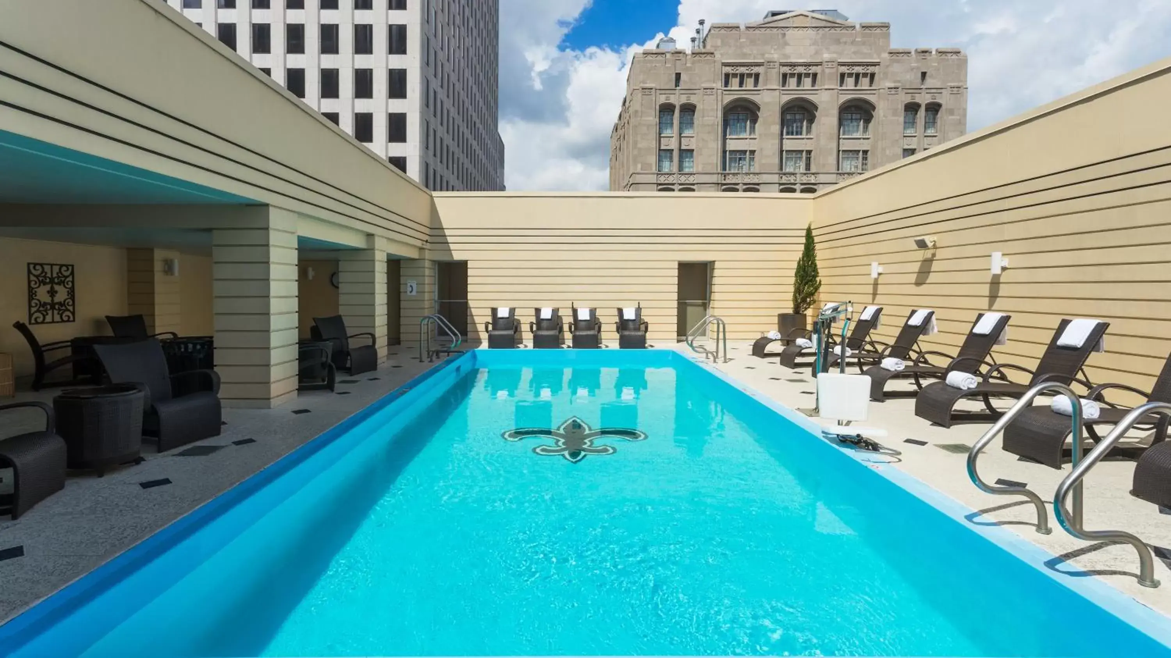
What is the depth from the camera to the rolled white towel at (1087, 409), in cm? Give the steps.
Edges: (1050, 403), (1100, 412)
True size across the line of sight ≈ 36.3 cm
Size in pixels = √((1100 - 1050)² + (412 - 403)²) = 51 px
Focal length ≈ 590 px
Distance = focal length × true size / size in pixels = 590 × 36.3 / 51 = 419.9 cm
